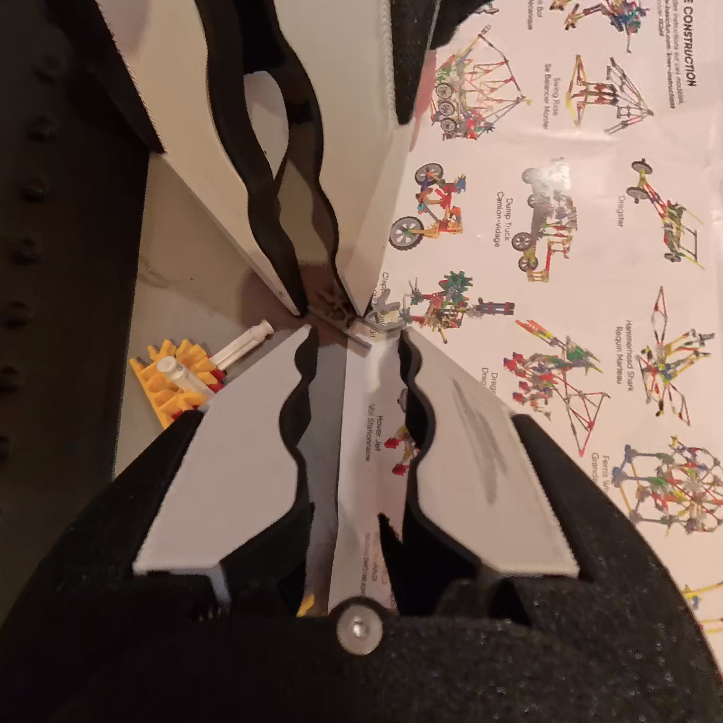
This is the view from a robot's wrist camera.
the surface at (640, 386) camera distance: 15 centimeters.
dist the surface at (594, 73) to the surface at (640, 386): 13 centimeters.
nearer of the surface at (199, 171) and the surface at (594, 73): The surface at (199, 171).
